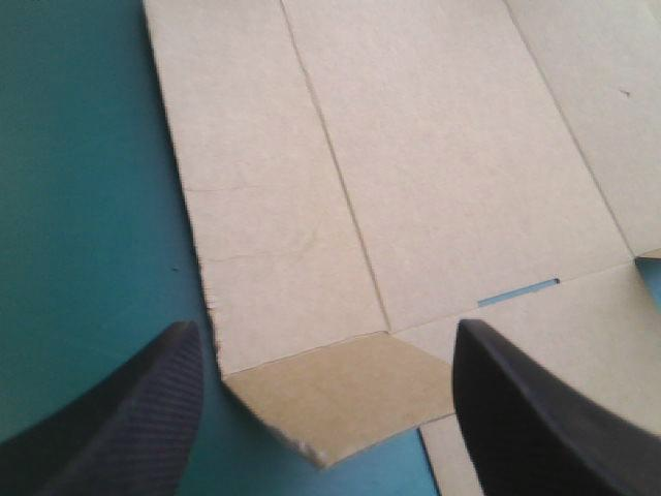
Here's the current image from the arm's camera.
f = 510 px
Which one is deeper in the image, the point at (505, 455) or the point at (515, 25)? point at (515, 25)
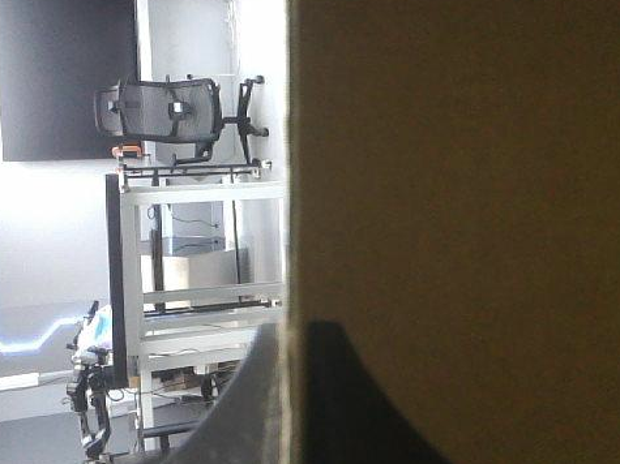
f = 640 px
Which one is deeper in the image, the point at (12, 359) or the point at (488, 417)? point at (12, 359)
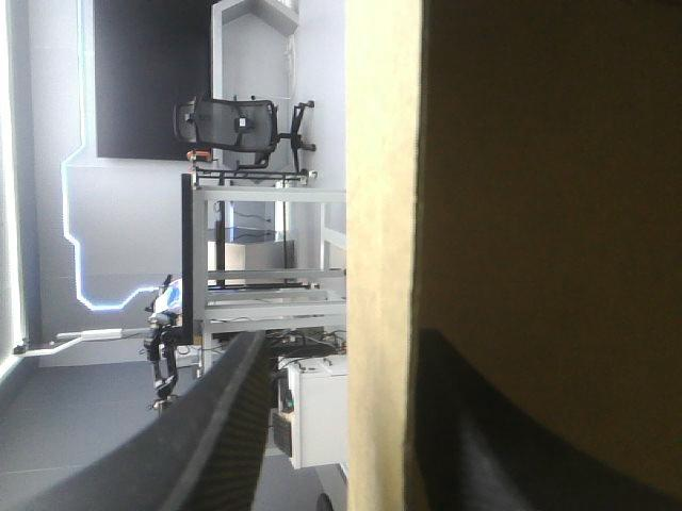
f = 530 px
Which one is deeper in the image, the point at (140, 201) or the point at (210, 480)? point at (140, 201)
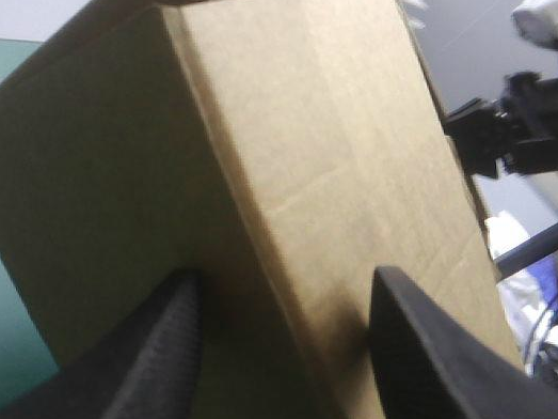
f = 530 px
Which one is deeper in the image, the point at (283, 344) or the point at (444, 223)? point at (444, 223)
